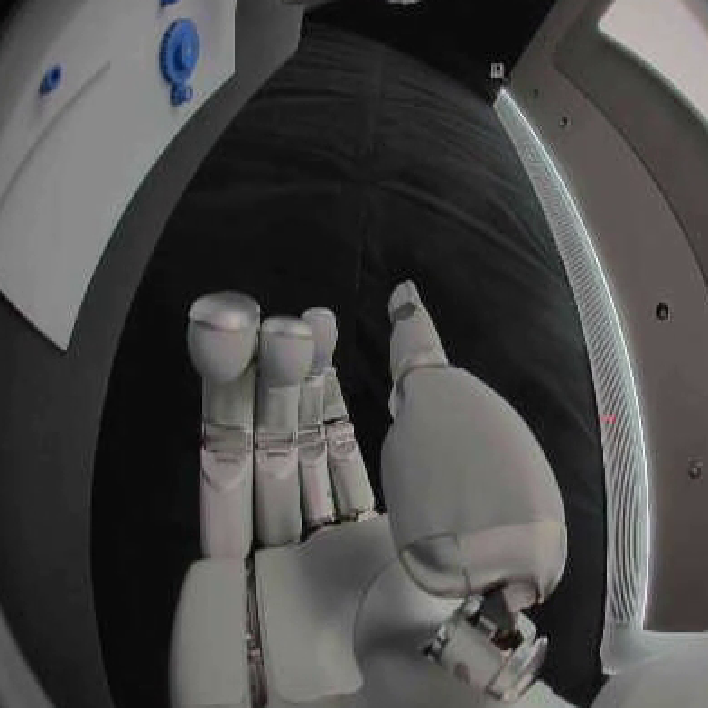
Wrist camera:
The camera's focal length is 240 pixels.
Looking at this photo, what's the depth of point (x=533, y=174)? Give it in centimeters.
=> 131.6 centimeters
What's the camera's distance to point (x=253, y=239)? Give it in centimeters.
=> 74.1 centimeters
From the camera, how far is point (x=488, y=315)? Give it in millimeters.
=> 839 millimeters
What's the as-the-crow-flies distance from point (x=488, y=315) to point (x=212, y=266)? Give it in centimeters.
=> 97.5 centimeters
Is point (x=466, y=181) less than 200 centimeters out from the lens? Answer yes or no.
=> yes
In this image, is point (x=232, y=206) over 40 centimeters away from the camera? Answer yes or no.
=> yes
